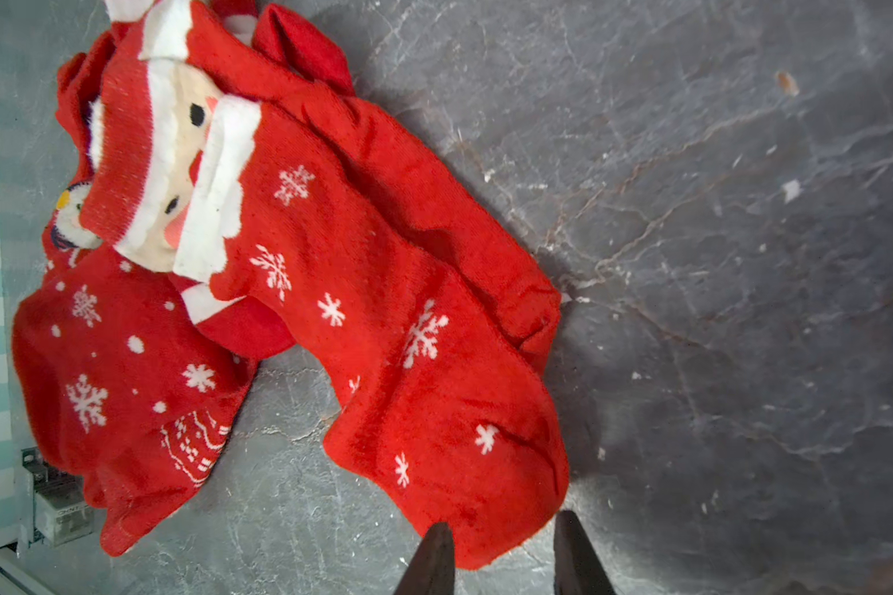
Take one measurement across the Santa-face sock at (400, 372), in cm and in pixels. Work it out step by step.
Real size ≈ 18.4 cm
Edge pixels: (208, 141), (533, 532)
Size in pixels = √((533 − 208)² + (532 − 141)²) = 508 px
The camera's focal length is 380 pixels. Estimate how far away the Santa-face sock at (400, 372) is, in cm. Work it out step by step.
Distance from the camera = focal length × real size / size in pixels = 380 × 18.4 / 508 = 13.8 cm
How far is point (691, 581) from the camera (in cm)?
11.1
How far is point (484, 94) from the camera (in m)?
0.14
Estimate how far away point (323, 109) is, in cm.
14.2
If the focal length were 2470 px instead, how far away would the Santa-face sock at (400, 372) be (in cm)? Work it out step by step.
Distance from the camera = focal length × real size / size in pixels = 2470 × 18.4 / 508 = 89.5 cm
